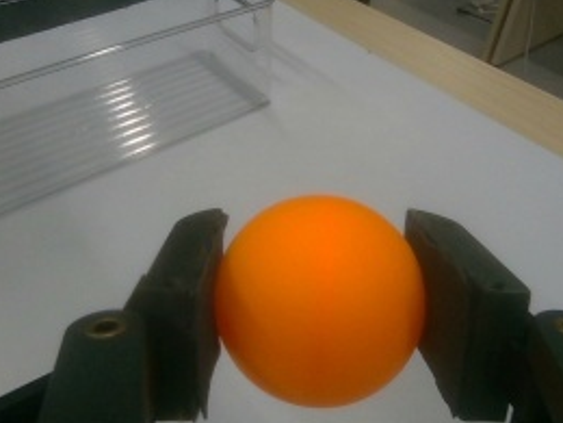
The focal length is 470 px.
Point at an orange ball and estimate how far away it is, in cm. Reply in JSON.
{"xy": [319, 280], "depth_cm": 7.6}
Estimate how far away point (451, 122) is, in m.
0.319
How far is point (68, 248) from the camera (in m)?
0.244
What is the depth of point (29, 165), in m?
0.285
